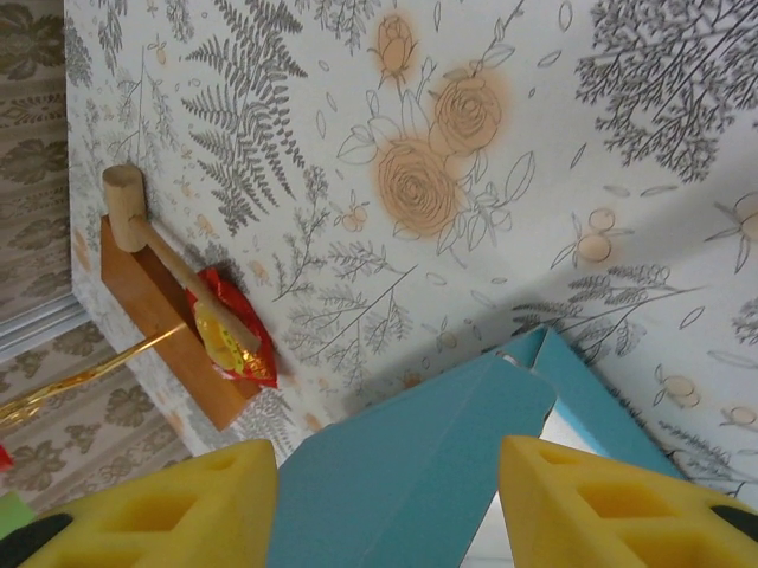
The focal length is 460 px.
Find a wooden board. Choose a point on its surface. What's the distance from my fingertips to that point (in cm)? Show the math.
Where the fingertips would meet: at (388, 459), depth ≈ 9.3 cm
Wooden board: at (137, 281), depth ≈ 42.6 cm
Forward = object depth − fingertip depth = 42.6 − 9.3 = 33.3 cm
Right of the fingertips ≈ -22.8 cm
Down from the fingertips ≈ -3.8 cm
Straight-line distance = √(forward² + right² + down²) = √(33.3² + (-22.8)² + (-3.8)²) = 40.5 cm
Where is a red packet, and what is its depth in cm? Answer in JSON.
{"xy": [235, 361], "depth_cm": 35.5}
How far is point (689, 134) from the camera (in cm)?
13.2
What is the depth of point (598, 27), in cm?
13.4
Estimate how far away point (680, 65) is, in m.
0.126
